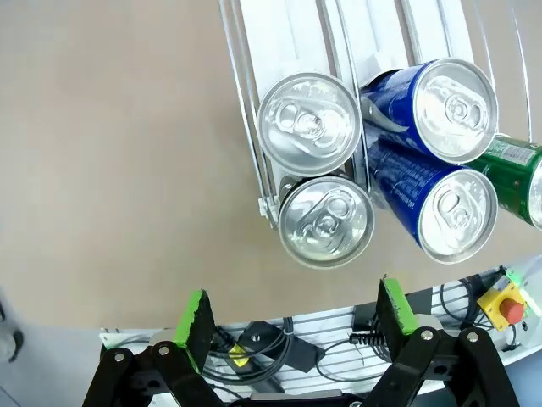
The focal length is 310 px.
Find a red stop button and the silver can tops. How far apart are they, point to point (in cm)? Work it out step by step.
Red stop button: at (507, 309), depth ≈ 38.2 cm
Silver can tops: at (326, 220), depth ≈ 16.1 cm
Offset in the image plane ≈ 40.2 cm
Depth offset = 38.2 - 16.1 = 22.1 cm
Distance = √(offset in the image plane² + depth offset²) = √(40.2² + 22.1²) = 45.9 cm
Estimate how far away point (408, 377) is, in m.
0.07
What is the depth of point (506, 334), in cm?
48.6
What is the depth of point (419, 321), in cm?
10.5
